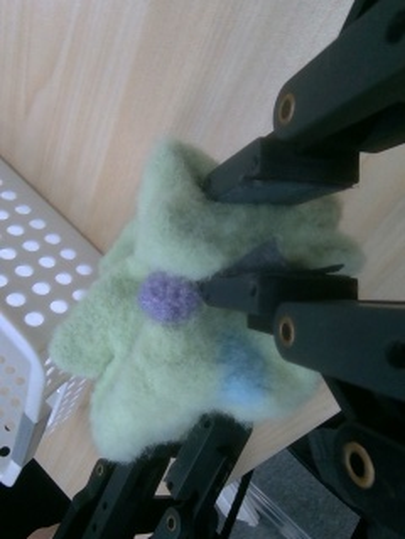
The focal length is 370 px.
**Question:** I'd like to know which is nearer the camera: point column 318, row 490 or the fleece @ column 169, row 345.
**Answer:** fleece @ column 169, row 345

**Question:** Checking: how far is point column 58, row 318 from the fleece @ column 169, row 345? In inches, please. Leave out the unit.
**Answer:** 4.8

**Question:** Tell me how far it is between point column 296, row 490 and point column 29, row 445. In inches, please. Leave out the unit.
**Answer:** 48.6

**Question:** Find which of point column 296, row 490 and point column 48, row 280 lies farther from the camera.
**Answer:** point column 296, row 490

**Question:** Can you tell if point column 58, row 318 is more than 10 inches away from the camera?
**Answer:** no

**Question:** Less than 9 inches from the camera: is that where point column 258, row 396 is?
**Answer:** yes

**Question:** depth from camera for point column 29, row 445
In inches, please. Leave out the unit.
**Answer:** 9.2

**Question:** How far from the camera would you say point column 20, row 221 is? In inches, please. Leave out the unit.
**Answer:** 9.0

